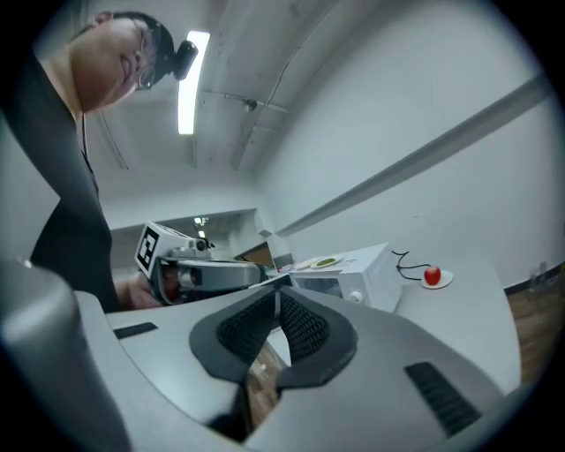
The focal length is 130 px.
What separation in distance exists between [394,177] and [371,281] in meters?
1.224

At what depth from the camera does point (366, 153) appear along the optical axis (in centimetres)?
107.0

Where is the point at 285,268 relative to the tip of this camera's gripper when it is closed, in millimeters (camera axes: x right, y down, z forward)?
(89, 703, 2042)

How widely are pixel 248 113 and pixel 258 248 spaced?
357.2cm

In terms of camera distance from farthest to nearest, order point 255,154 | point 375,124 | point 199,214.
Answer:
point 255,154, point 199,214, point 375,124

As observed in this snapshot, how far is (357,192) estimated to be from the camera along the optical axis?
137.3 centimetres

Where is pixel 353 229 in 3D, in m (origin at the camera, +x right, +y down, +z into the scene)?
(0.882, 0.070, 1.499)

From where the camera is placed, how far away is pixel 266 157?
257.9 centimetres

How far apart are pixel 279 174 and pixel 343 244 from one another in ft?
5.208

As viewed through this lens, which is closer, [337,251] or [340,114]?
[340,114]

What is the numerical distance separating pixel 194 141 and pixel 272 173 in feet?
5.038

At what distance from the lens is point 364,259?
41.6 cm

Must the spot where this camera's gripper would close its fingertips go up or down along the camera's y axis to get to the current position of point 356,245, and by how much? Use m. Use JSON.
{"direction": "down", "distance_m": 0.224}

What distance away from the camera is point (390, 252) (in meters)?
0.465

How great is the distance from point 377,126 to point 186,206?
120.27 inches

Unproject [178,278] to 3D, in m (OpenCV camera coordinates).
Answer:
(-0.127, 0.069, 0.137)

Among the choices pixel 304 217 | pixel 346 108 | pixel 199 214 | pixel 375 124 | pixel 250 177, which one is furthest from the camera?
pixel 250 177

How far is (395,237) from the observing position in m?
1.091

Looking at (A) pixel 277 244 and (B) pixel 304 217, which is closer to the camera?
(B) pixel 304 217

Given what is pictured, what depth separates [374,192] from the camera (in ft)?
3.958

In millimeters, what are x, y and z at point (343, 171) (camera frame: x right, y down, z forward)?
(690, -565, 1327)

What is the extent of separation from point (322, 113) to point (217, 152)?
2147mm

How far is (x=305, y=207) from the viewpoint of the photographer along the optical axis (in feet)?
6.428

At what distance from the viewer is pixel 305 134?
64.18 inches

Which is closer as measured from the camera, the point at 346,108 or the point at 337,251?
the point at 346,108

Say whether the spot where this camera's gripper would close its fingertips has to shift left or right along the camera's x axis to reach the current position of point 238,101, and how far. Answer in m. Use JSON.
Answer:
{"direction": "left", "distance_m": 0.613}

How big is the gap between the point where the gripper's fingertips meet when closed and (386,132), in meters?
1.483
